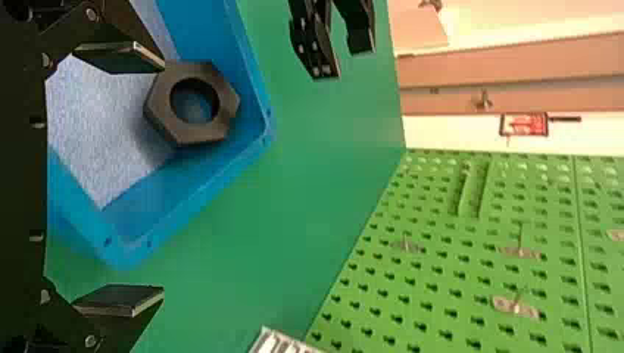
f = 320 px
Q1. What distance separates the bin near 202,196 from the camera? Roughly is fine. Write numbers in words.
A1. thirty-two centimetres

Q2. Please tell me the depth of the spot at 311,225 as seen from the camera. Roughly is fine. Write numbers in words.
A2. sixty-eight centimetres

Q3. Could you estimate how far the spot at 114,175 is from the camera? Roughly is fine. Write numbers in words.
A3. thirty-three centimetres

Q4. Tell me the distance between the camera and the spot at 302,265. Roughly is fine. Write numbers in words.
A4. sixty-seven centimetres

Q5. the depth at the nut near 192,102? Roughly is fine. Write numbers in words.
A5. forty centimetres

